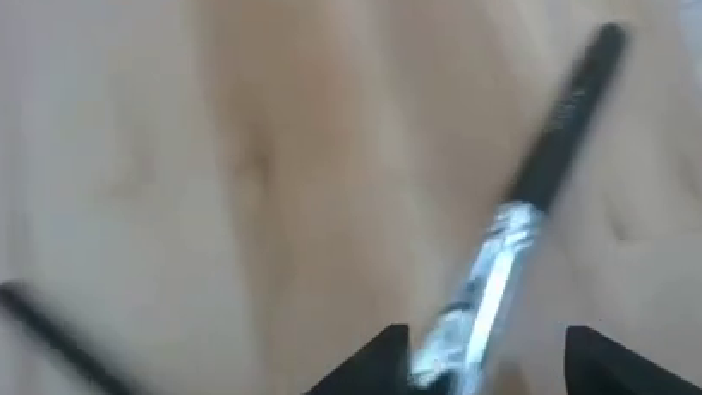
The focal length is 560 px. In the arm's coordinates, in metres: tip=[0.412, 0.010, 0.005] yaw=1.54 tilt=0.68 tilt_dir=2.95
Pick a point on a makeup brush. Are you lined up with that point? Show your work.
Makeup brush: pixel (524, 220)
Where the gripper would land, going straight down: (470, 355)
Gap right in the picture ≈ 0.013 m
Gap up in the picture ≈ 0.033 m
Picture right, in the arm's axes = (cos(yaw), sin(yaw)) = (cos(1.54), sin(1.54)) = (0.031, 1.000)
Picture up, in the arm's axes = (-sin(yaw), cos(yaw)) = (-1.000, 0.031)
Move = gap right × picture right + gap up × picture up = 0.013 × (0.031, 1.000) + 0.033 × (-1.000, 0.031) = (-0.033, 0.014) m
Target = tip + move = (0.412, 0.010) + (-0.033, 0.014) = (0.379, 0.024) m
Distance to move = √((-0.033)² + 0.014²) = 0.036 m
Lined up (within 0.02 m)? 0.036 ≥ 0.02, so no
